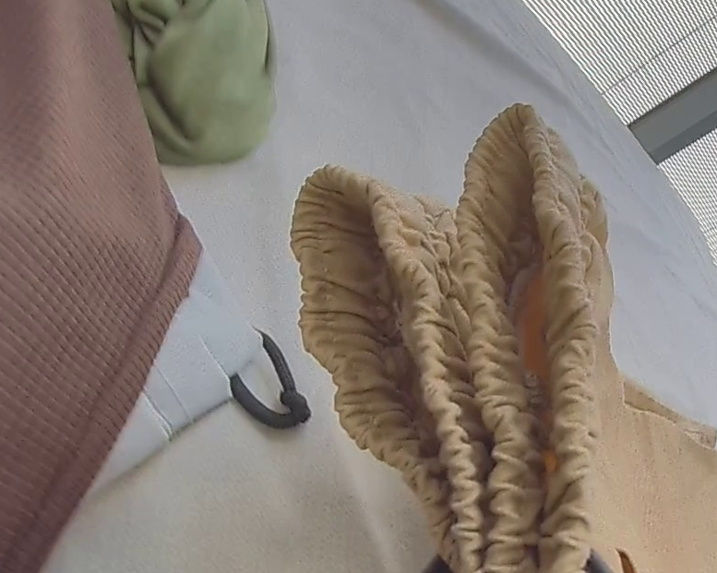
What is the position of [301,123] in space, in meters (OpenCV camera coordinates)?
(-0.030, -0.079, 0.233)

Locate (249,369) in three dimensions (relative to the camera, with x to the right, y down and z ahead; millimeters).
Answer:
(-36, 26, 157)

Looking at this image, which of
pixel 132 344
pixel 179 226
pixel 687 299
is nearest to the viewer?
pixel 132 344

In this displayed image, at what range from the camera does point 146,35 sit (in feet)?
0.527

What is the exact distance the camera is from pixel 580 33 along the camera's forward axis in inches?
43.20

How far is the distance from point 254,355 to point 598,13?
131.8 centimetres

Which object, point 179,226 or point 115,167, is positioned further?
point 179,226

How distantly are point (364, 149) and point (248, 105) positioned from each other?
0.083 meters

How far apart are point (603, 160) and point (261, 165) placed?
620mm

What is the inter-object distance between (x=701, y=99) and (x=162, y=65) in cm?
153.4

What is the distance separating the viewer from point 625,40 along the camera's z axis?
42.70 inches

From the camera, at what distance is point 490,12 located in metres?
0.622

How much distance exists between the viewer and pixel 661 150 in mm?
1233

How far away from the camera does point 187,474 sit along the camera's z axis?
13.2 centimetres

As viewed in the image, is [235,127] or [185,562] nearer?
[185,562]

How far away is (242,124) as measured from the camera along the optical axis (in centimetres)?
18.6

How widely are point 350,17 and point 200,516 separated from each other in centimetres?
30.8

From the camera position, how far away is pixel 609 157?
69.1cm

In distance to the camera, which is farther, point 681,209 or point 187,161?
point 681,209

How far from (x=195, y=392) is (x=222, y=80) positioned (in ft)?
0.359

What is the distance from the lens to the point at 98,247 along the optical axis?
114 mm

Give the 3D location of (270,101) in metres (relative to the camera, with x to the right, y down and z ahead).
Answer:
(-0.039, -0.076, 0.198)

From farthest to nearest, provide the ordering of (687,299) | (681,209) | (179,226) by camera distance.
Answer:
1. (681,209)
2. (687,299)
3. (179,226)
